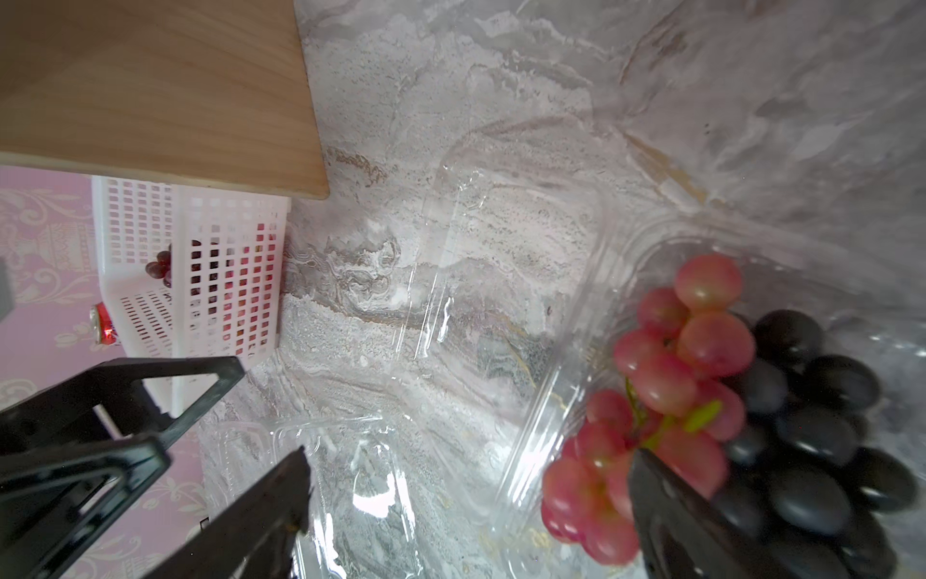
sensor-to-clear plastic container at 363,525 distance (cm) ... 32
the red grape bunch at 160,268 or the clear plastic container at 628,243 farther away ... red grape bunch
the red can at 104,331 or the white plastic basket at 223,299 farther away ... red can
